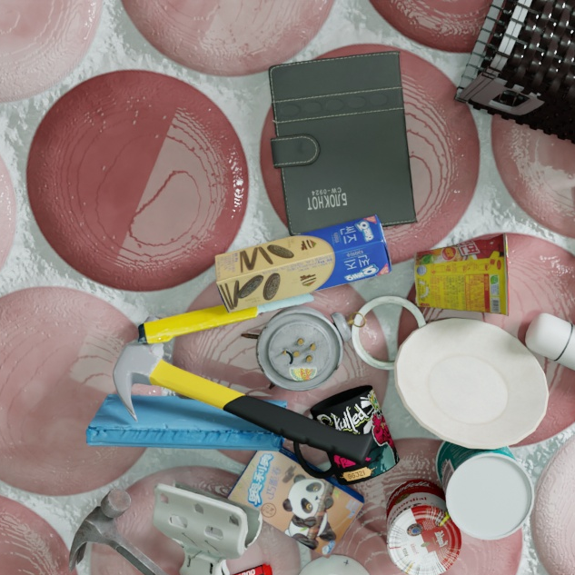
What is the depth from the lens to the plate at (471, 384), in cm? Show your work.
Opposite edges: (395, 382), (547, 382)
True span across the line of sight ≈ 18.3 cm
Apparent span = 547 - 395 = 152 px
Focal length ≈ 830 px
Distance from the camera = focal length * true span / apparent span = 830 * 18.3 / 152 = 99.9 cm
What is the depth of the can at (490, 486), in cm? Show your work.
Opposite edges: (441, 486), (533, 486)
True span across the line of sight ≈ 11.1 cm
Apparent span = 533 - 441 = 92 px
Distance from the camera = focal length * true span / apparent span = 830 * 11.1 / 92 = 100.1 cm
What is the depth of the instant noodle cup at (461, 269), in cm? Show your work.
Opposite edges: (414, 274), (507, 274)
True span across the line of sight ≈ 11.2 cm
Apparent span = 507 - 414 = 93 px
Distance from the camera = focal length * true span / apparent span = 830 * 11.2 / 93 = 100.0 cm
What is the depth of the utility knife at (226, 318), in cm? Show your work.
Opposite edges: (139, 336), (311, 296)
True span across the line of sight ≈ 21.7 cm
Apparent span = sqrt((311 - 139)^2 + (336 - 296)^2) = 177 px
Distance from the camera = focal length * true span / apparent span = 830 * 21.7 / 177 = 101.8 cm
